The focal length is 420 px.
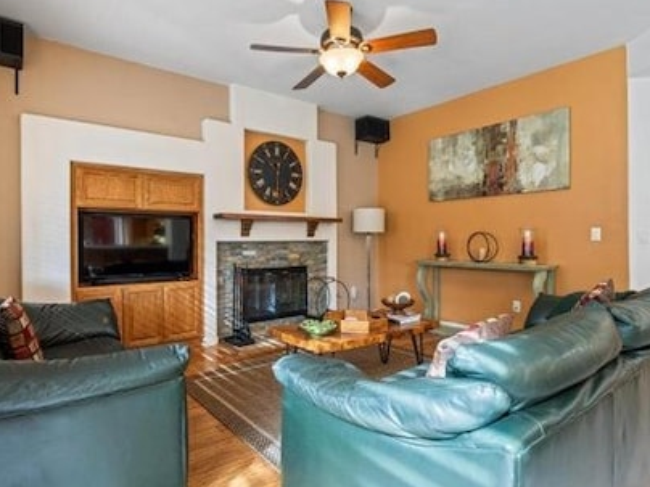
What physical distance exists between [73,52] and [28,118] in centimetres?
74

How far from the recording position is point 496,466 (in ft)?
3.26

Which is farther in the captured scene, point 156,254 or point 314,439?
point 156,254

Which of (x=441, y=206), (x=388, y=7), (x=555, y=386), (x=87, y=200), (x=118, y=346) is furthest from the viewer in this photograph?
(x=441, y=206)

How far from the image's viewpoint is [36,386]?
1254 millimetres

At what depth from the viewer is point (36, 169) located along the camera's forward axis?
3358 millimetres

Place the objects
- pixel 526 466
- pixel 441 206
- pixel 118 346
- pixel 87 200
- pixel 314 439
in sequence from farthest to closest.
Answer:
pixel 441 206 > pixel 87 200 > pixel 118 346 > pixel 314 439 > pixel 526 466

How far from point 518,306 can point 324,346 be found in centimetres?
269

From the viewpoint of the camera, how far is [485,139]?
15.2ft

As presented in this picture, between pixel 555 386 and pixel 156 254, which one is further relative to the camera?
pixel 156 254

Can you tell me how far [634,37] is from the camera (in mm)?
3519

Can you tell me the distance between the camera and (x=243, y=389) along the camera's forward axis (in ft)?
9.59

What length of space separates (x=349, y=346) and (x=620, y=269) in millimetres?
2630

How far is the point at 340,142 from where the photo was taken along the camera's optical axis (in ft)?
18.1

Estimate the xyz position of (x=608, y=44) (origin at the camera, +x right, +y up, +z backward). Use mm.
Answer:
(2355, 1670, -3655)

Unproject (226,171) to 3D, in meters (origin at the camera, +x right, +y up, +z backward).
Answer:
(-1.06, 0.77, -4.41)

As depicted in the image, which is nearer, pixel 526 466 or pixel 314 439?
pixel 526 466

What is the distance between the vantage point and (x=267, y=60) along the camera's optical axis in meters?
3.83

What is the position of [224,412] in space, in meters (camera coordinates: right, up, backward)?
(-0.62, -1.03, -2.55)

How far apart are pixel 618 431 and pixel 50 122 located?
4136 mm

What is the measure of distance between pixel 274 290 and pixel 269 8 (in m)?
2.89

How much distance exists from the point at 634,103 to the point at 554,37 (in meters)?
0.90

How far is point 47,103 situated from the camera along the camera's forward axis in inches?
136
